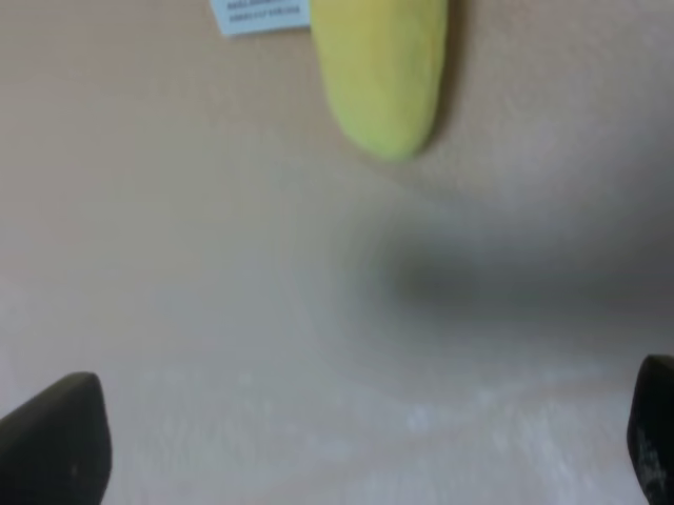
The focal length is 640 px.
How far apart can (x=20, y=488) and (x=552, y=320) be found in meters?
0.205

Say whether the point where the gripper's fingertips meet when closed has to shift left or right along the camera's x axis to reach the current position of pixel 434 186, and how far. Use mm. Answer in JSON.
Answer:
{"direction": "right", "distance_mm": 31}

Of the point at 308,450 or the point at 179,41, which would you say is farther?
the point at 308,450

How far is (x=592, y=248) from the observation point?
0.805 feet

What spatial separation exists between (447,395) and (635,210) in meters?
0.101

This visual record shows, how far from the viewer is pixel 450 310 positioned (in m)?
0.250

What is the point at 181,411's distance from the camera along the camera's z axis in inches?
10.15

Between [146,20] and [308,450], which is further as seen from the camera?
[308,450]

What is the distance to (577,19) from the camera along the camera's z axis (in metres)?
0.227

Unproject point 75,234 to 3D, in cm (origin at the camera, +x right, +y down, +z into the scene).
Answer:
(-10.0, -0.8, 24.2)

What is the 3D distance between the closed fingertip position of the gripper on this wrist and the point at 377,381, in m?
0.135

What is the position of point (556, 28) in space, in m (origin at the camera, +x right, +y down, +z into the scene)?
(0.076, -0.080, 0.228)

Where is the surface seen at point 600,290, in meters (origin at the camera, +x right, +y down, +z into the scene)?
(0.100, 0.013, 0.248)

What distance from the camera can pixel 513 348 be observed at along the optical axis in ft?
0.836

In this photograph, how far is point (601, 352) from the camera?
25.5 centimetres

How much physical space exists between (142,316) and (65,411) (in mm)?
146

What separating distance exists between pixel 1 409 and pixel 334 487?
137mm

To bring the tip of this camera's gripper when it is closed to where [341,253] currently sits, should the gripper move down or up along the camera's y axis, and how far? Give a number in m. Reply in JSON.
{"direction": "up", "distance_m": 0.031}

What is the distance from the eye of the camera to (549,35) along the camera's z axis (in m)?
0.228

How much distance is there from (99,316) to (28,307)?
2.7cm

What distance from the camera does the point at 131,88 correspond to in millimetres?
232

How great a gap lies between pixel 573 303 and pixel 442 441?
76mm

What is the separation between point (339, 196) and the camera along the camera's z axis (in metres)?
0.240

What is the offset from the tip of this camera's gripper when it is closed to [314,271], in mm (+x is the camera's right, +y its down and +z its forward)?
(-14, -24, 122)
